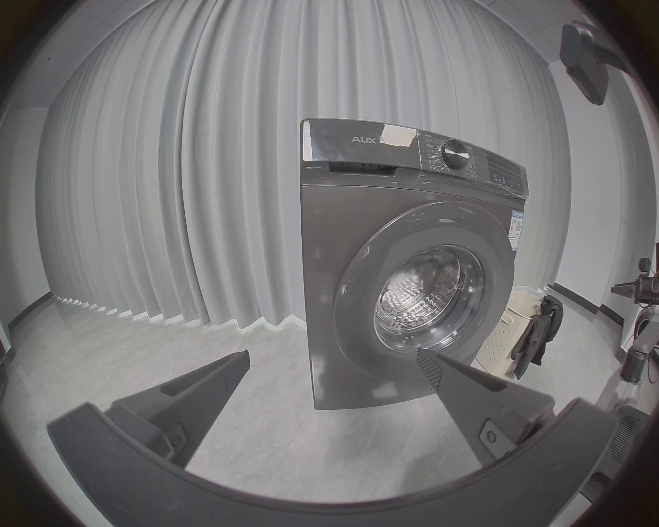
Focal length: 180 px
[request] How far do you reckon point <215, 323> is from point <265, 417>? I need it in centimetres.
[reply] 65.7
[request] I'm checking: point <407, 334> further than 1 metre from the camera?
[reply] Nope
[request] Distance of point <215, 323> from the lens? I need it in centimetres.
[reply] 93.0
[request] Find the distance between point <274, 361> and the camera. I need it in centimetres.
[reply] 74.7
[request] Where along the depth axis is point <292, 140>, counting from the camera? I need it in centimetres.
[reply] 69.9
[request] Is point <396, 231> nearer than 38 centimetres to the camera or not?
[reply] Yep
